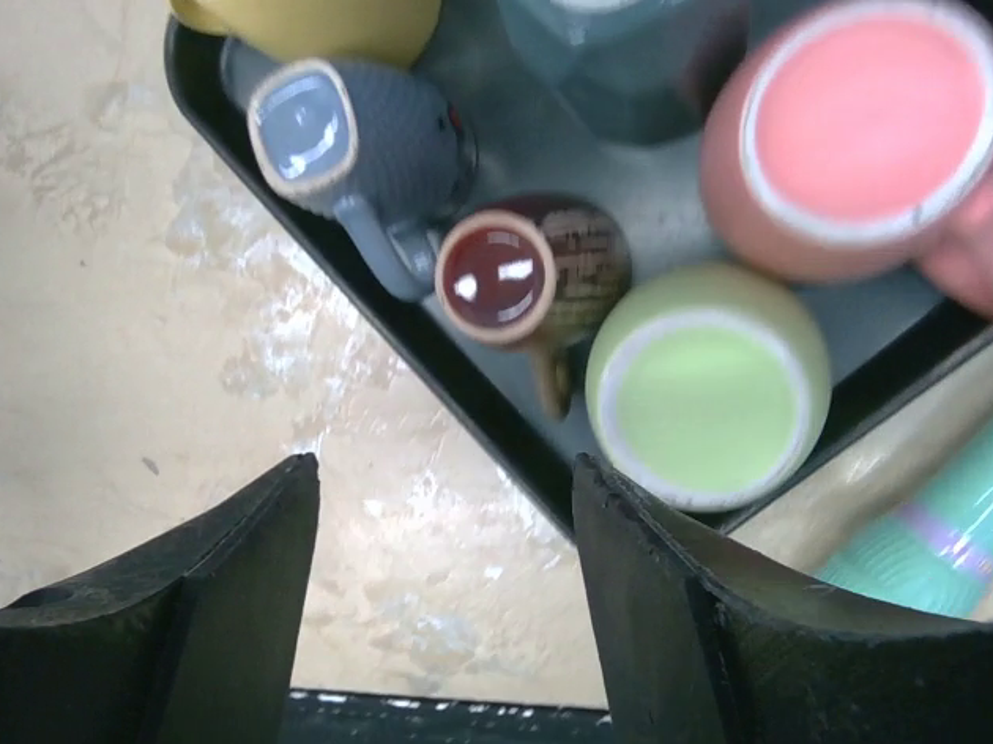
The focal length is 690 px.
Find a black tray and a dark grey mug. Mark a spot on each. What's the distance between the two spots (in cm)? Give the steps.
Black tray: at (930, 338), depth ≈ 24.5 cm
Dark grey mug: at (360, 141), depth ≈ 22.9 cm
Offset across the image ≈ 21.4 cm
Depth offset = 24.5 − 22.9 = 1.6 cm
Total distance = √(offset across the image² + depth offset²) = √(21.4² + 1.6²) = 21.5 cm
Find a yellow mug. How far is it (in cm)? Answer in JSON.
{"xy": [379, 30], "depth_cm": 26.7}
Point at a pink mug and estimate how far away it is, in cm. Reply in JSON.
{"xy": [861, 114], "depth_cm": 16.3}
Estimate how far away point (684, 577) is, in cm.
8.0
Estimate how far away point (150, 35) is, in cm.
35.5
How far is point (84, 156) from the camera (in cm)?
38.6
